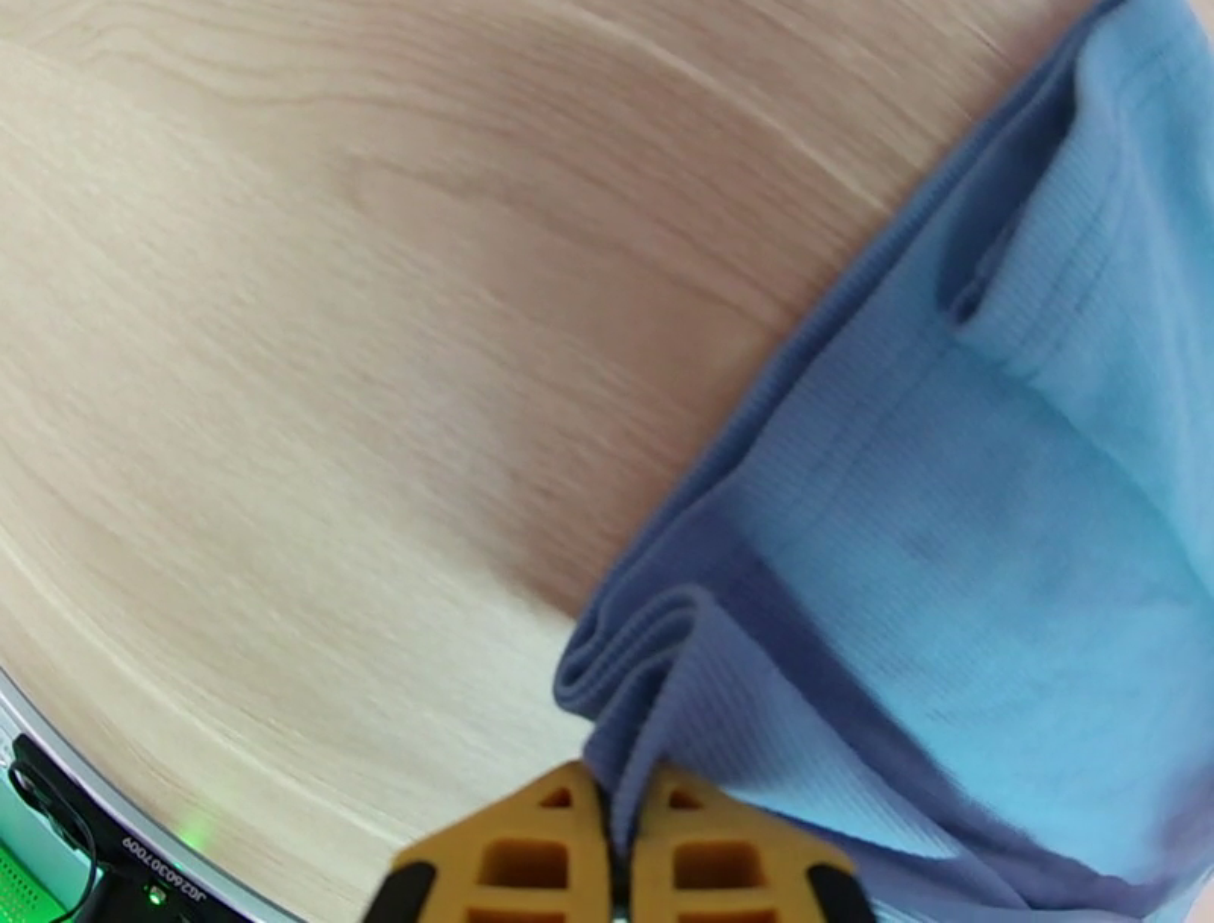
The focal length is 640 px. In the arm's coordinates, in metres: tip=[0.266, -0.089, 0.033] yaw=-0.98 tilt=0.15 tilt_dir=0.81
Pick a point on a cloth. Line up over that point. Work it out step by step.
Cloth: at (912, 614)
Going straight down, the gripper lands at: (630, 682)
Error right in the image ≈ 0.052 m
Error up in the image ≈ 0.015 m
Image right, in the arm's axes = (cos(yaw), sin(yaw)) = (cos(-0.98), sin(-0.98)) = (0.557, -0.830)
Image up, in the arm's axes = (-sin(yaw), cos(yaw)) = (0.830, 0.557)
Move = error right * image right + error up * image up = 0.052 * (0.557, -0.830) + 0.015 * (0.830, 0.557) = (0.041, -0.035) m
New position = tip + move = (0.266, -0.089) + (0.041, -0.035) = (0.307, -0.124) m
Distance to move = sqrt(0.041^2 + (-0.035)^2) = 0.054 m
Lined up before the move (within 0.02 m)? 0.054 >= 0.02, so no
